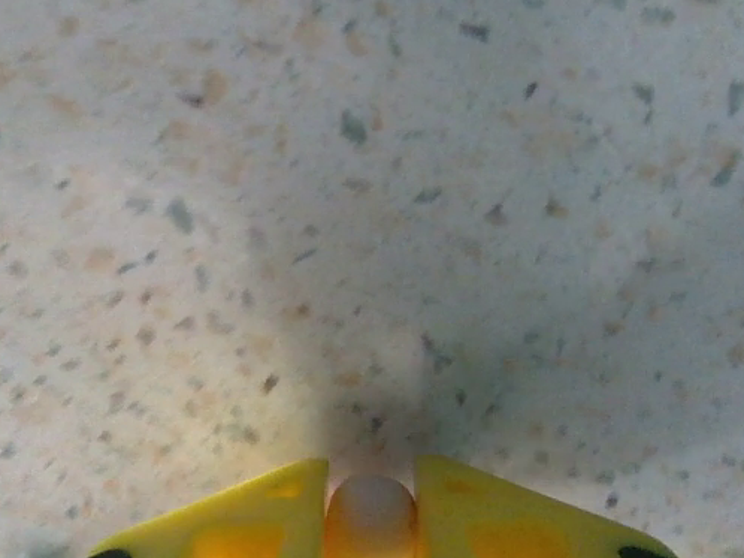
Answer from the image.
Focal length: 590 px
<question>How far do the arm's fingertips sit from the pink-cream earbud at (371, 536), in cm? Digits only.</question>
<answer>0.9</answer>
